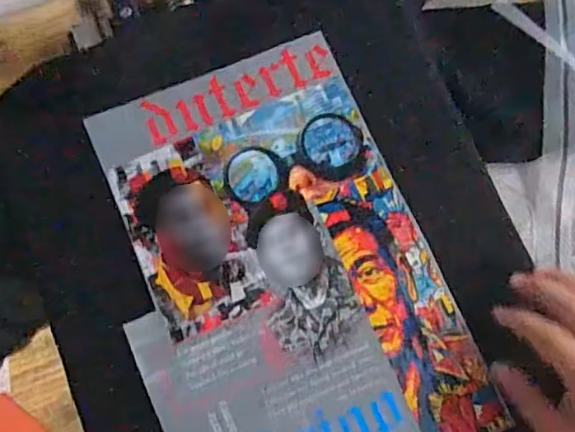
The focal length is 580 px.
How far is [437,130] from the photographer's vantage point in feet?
1.738

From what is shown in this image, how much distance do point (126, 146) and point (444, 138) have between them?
0.285m

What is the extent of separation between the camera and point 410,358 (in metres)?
0.476

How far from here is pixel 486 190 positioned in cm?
51.6

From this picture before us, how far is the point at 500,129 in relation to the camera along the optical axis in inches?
25.79

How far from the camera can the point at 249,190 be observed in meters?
0.508

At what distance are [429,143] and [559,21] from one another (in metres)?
0.285

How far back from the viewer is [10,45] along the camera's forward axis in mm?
689

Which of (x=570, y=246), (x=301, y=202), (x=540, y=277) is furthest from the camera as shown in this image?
(x=570, y=246)

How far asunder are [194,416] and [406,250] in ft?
0.735

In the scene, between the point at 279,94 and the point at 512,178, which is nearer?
the point at 279,94

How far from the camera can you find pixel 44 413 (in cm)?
60.2

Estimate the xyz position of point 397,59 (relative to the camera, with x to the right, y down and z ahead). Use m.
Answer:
(0.104, -0.147, 0.553)

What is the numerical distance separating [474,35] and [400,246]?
312 mm

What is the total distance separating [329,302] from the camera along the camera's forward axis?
487mm

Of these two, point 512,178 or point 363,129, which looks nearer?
point 363,129

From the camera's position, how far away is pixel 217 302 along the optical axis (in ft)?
1.595

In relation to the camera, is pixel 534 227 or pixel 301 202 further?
pixel 534 227

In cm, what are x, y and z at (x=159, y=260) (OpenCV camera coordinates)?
(-11.0, 3.8, 49.2)

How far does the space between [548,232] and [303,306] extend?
0.320m

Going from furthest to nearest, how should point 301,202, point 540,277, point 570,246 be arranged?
point 570,246, point 301,202, point 540,277

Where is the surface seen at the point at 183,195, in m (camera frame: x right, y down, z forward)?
(-0.092, -0.017, 0.507)

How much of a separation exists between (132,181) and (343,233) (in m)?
0.190
